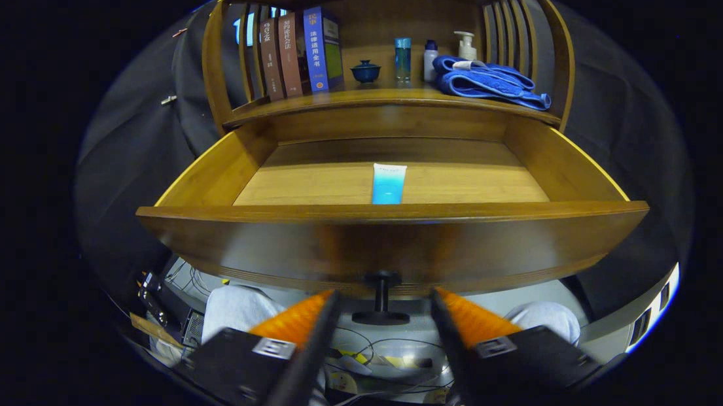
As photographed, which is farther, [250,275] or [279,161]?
[279,161]

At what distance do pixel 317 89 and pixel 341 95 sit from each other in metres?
0.161

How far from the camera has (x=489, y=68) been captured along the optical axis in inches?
9.14

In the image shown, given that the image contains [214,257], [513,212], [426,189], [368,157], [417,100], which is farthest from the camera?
[368,157]

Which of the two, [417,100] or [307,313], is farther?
[417,100]

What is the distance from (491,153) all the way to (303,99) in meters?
0.355

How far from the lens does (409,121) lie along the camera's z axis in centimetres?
37.0

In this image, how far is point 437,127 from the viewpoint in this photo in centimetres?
37.0

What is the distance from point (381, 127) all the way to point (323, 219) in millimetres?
335

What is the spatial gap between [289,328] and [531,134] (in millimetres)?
400

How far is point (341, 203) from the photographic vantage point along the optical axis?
27.6 centimetres

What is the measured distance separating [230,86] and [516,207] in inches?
48.41

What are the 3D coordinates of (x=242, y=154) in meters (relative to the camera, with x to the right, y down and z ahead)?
(-0.209, -0.097, 0.324)

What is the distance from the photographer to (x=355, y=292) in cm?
15.4

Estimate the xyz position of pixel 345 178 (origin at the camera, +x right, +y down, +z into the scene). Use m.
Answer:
(-0.024, -0.042, 0.316)

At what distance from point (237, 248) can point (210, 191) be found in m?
0.179

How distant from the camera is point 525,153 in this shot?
0.915 feet

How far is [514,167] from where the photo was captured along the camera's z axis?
0.289m

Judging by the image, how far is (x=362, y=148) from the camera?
1.231ft

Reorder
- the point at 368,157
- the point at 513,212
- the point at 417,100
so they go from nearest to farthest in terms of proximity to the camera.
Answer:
the point at 513,212 → the point at 417,100 → the point at 368,157

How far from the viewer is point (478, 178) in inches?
11.03

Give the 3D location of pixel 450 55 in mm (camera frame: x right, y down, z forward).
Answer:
(225, -477, 414)

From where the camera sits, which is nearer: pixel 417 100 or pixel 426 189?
pixel 417 100
